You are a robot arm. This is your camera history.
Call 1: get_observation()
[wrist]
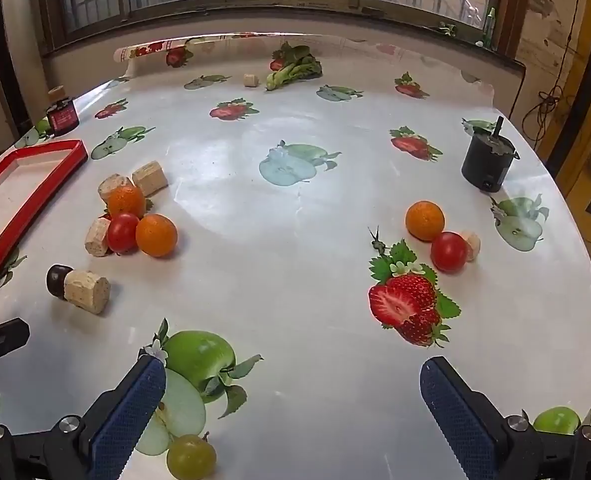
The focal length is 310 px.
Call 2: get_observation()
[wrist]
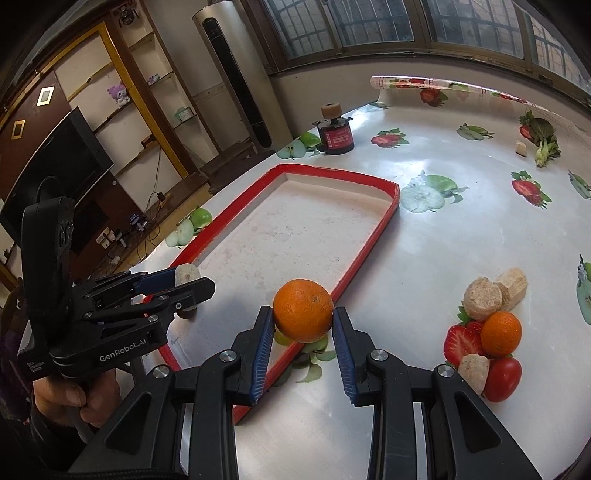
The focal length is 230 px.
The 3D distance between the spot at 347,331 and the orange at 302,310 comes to 26 mm.
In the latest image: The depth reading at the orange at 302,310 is 111 mm.
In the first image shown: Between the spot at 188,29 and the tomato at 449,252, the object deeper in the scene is the spot at 188,29.
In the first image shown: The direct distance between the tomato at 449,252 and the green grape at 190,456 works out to 225 mm.
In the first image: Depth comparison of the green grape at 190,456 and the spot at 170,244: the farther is the spot at 170,244.
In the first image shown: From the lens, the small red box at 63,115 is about 406 mm away.
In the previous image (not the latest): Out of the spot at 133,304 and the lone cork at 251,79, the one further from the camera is the lone cork at 251,79.
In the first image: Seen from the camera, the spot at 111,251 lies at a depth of 237 mm.
